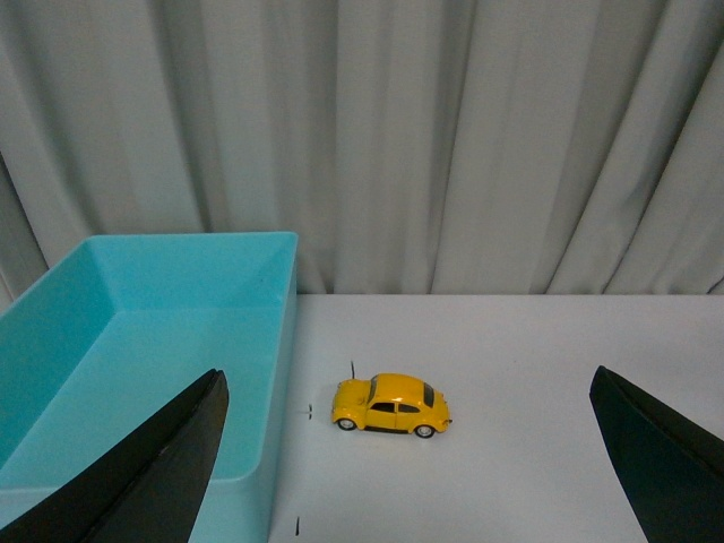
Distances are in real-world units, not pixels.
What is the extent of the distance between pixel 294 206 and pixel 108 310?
0.828 ft

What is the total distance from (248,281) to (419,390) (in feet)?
0.816

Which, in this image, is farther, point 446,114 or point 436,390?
point 446,114

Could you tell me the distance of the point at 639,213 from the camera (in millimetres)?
532

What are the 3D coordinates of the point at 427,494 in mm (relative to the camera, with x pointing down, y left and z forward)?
(173, -52, 358)

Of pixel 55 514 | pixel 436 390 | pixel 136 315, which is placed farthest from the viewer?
pixel 136 315

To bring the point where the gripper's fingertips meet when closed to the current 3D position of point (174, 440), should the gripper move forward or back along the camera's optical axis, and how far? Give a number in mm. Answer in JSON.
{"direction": "back", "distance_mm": 26}

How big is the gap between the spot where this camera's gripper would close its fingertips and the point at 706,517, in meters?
0.058

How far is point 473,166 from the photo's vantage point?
485 millimetres

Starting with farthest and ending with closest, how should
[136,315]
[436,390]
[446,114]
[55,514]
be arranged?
[136,315] > [446,114] > [436,390] > [55,514]

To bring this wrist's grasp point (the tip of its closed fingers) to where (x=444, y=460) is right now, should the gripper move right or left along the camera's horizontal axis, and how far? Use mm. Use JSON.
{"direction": "right", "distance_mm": 61}

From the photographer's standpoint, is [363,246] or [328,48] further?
[363,246]

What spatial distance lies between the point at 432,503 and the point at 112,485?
1.095ft

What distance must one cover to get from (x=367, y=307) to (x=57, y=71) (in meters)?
0.409

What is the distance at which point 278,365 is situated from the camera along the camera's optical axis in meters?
0.350

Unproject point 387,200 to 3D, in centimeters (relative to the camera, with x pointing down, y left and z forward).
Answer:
(-8.8, -3.0, 51.8)

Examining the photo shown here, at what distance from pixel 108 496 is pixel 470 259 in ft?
1.736

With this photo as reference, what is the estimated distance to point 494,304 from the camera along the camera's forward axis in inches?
22.79

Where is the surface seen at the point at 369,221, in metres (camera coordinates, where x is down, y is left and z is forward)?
(-0.067, -0.009, 0.530)

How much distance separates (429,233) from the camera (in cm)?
54.9

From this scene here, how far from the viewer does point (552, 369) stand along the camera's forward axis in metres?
0.481

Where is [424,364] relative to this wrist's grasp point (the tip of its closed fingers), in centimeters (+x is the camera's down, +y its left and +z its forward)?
(7.1, -5.9, 38.1)

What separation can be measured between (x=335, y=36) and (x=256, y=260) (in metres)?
0.249

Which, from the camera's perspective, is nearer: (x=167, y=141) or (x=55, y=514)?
(x=55, y=514)

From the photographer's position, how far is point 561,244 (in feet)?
1.849

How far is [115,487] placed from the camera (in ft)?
0.214

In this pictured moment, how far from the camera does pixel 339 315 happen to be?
0.552 metres
